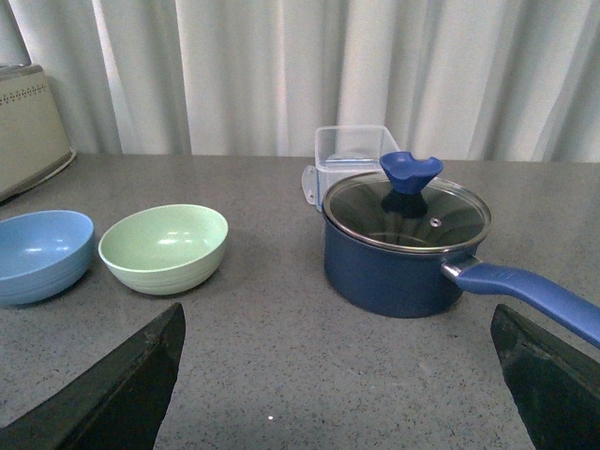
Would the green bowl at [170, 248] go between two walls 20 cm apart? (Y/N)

Y

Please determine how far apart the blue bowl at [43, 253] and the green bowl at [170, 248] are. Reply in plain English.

The real-world distance between the blue bowl at [43, 253] and the green bowl at [170, 248] is approximately 15.1 cm.

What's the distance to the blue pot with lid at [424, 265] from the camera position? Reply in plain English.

The distance between the camera and the blue pot with lid at [424, 265] comes out to 31.5 cm.

